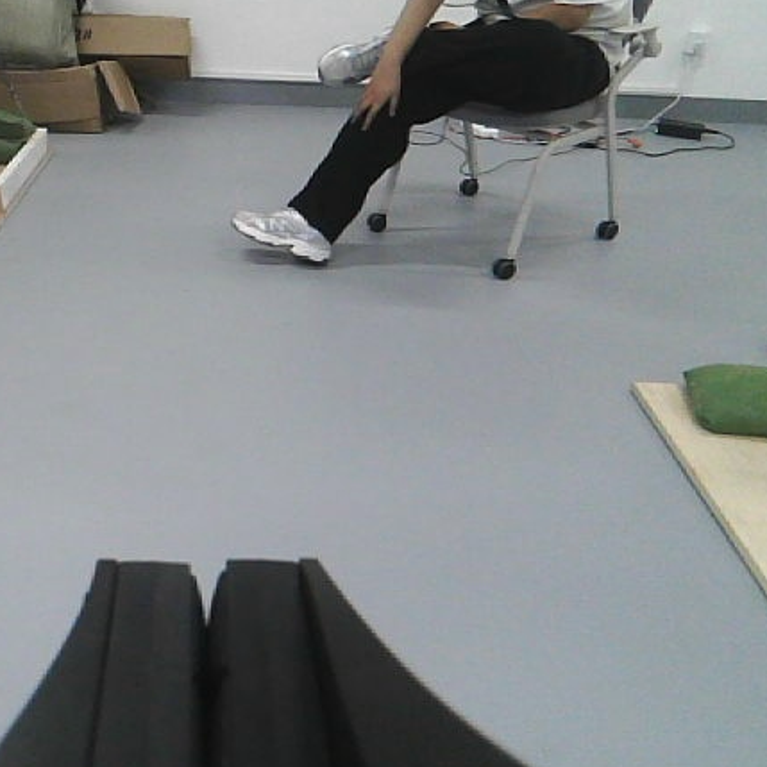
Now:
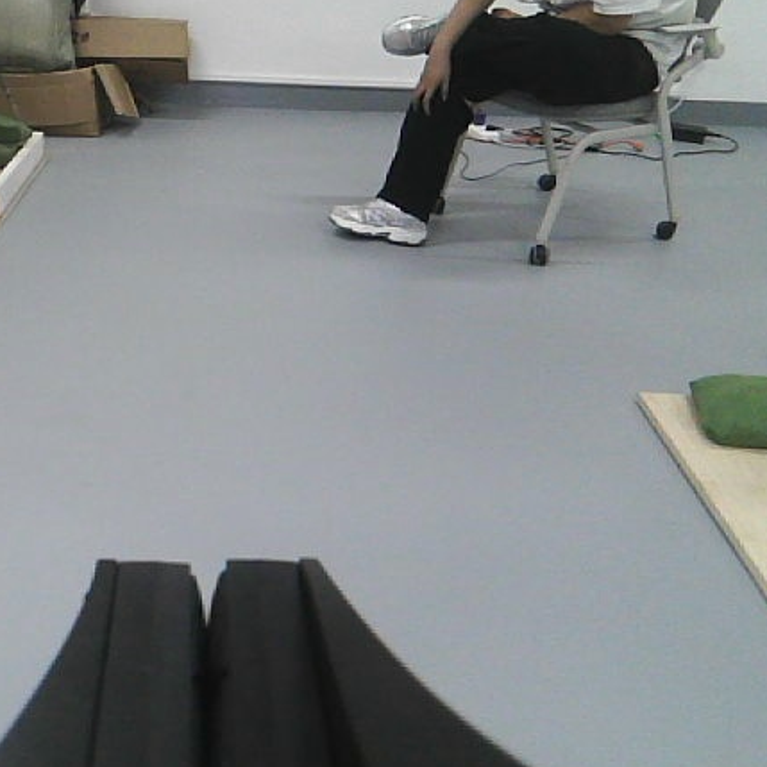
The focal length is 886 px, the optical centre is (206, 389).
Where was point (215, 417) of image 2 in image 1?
[217, 405]
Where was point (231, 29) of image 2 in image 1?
[233, 27]
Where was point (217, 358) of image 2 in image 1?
[219, 349]
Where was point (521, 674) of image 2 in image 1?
[515, 651]
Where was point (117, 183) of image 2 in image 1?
[119, 178]
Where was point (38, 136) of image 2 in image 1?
[42, 132]
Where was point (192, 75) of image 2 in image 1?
[194, 73]
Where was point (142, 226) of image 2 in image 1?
[144, 220]
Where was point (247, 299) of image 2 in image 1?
[249, 292]
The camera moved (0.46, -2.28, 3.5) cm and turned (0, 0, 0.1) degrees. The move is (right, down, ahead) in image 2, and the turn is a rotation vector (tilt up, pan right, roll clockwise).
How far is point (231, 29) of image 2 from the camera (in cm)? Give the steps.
Same point in image 1: (233, 27)
Lens distortion: small
Corrected for the turn = (233, 27) rotated by (0, 0, -0.1) degrees = (232, 27)
Disparity in y = 27 − 29 = -2 px, too small to triangulate
Depth ≈ 386.8 cm
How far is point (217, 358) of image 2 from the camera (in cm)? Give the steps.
Same point in image 1: (219, 349)
Lens distortion: small
Corrected for the turn = (219, 349) rotated by (0, 0, -0.1) degrees = (219, 349)
Disparity in y = 349 − 358 = -9 px, too small to triangulate
Depth ≈ 205.0 cm
